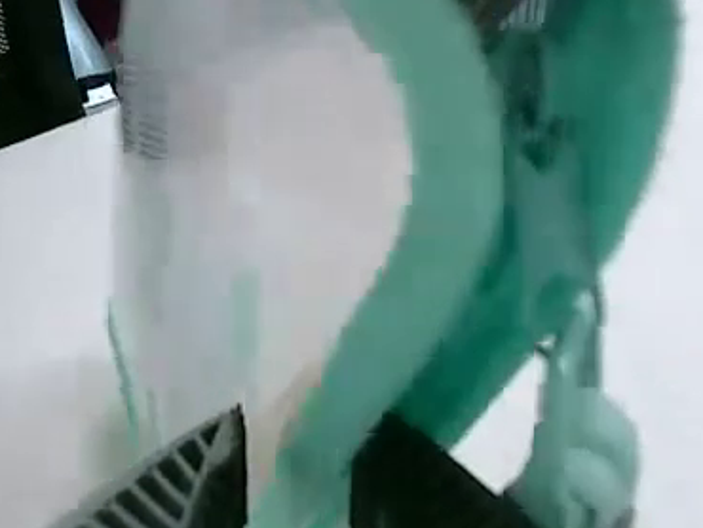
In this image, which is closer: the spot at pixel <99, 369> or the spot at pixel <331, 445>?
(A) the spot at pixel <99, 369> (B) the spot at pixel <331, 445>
B
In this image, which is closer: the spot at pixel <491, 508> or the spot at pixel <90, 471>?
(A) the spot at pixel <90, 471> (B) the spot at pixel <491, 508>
B
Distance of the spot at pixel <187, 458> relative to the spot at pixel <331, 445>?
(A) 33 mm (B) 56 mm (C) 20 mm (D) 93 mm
C
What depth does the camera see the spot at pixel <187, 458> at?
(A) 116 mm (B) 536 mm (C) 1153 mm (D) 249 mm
A
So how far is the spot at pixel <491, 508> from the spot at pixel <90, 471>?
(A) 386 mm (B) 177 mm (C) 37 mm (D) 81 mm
B
